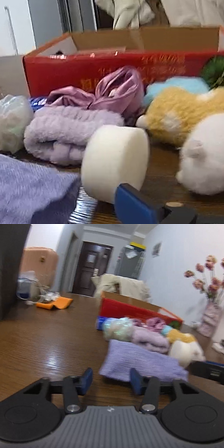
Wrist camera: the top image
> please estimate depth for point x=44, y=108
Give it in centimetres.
32.1 centimetres
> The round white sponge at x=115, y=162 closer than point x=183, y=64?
yep
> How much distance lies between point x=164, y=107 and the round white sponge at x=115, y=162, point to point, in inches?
4.1 inches
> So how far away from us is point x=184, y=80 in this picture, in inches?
14.8 inches
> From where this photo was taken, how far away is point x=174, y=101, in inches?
11.5 inches
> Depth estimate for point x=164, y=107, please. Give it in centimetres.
29.4 centimetres
